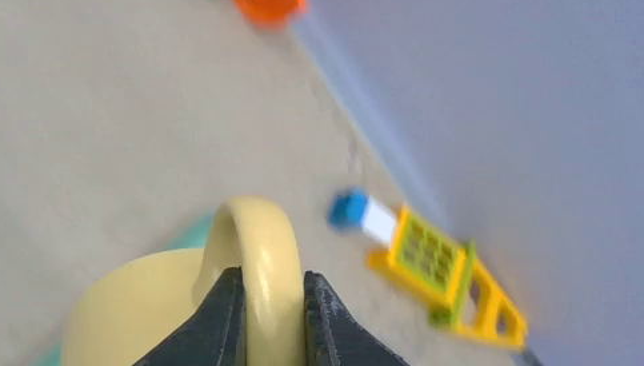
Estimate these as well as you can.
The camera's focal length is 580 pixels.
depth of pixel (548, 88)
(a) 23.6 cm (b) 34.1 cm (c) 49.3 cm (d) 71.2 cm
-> c
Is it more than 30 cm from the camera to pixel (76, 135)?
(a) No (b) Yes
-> b
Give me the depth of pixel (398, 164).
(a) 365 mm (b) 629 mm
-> b
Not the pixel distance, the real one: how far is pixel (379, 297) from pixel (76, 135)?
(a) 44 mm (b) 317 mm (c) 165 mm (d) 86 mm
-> b
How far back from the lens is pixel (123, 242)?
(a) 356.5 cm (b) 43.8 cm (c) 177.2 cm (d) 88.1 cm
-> b
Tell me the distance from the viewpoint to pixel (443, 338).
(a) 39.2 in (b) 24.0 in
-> b
